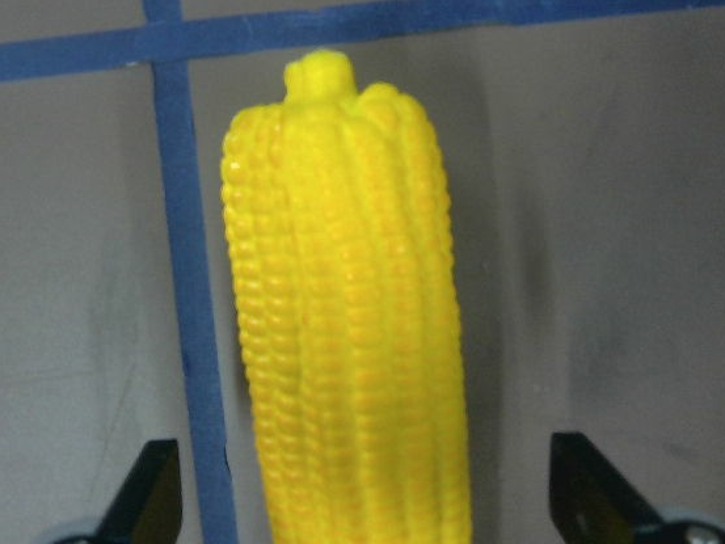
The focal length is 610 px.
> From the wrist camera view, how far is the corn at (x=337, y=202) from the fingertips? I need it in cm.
7.6cm.
